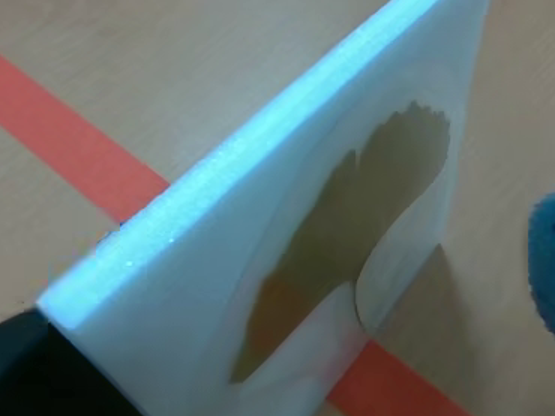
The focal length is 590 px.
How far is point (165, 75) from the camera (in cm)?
21.6
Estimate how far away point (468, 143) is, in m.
0.198
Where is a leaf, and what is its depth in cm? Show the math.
Pixel: (359, 200)
Opposite edges: (236, 366), (432, 112)
Span in pixels = √((432 − 236)² + (366 − 112)²) = 321 px
Physical span ≈ 6.0 cm
Distance = focal length × physical span / span in pixels = 590 × 6.0 / 321 = 11.0 cm
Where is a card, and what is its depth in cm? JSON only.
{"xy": [351, 110], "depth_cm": 8.7}
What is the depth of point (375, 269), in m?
0.139
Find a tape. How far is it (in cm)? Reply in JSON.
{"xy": [8, 93], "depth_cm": 21.4}
